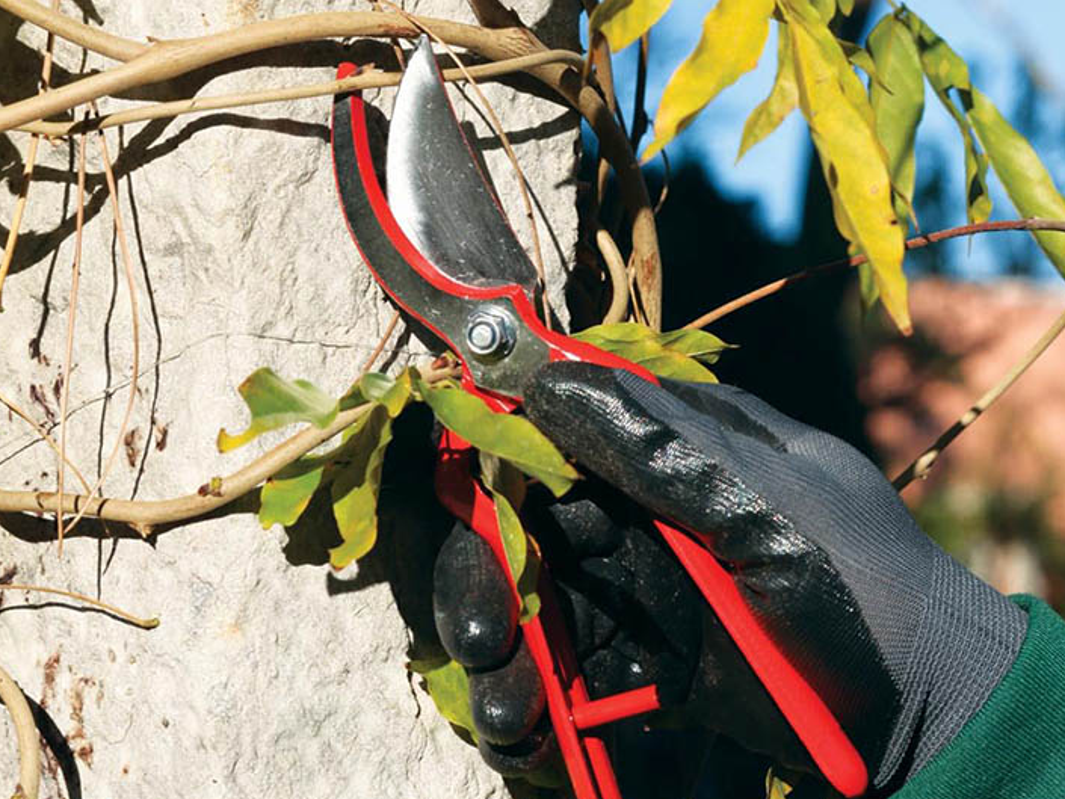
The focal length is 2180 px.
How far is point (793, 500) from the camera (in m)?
0.51
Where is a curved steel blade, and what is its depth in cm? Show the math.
Pixel: (447, 188)
Edges: (408, 64), (487, 284)
Size in pixels = sqrt((487 - 408)^2 + (284 - 64)^2) = 234 px
Physical size: about 5.5 cm
Distance = focal length * physical size / size in pixels = 2180 * 5.5 / 234 = 51.2 cm
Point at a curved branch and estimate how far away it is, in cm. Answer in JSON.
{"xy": [910, 245], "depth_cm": 55.9}
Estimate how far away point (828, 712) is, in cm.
50.5
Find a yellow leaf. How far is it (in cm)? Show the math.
Pixel: (851, 169)
Edges: (802, 24), (908, 333)
Size in pixels = sqrt((908 - 802)^2 + (333 - 24)^2) = 327 px
Physical size: about 7.1 cm
Distance = focal length * physical size / size in pixels = 2180 * 7.1 / 327 = 47.3 cm
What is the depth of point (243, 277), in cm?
51.7
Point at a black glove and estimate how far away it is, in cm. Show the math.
Pixel: (781, 562)
Edges: (527, 408), (981, 703)
Size in pixels = sqrt((981 - 527)^2 + (703 - 408)^2) = 541 px
Physical size: about 12.7 cm
Distance = focal length * physical size / size in pixels = 2180 * 12.7 / 541 = 51.2 cm
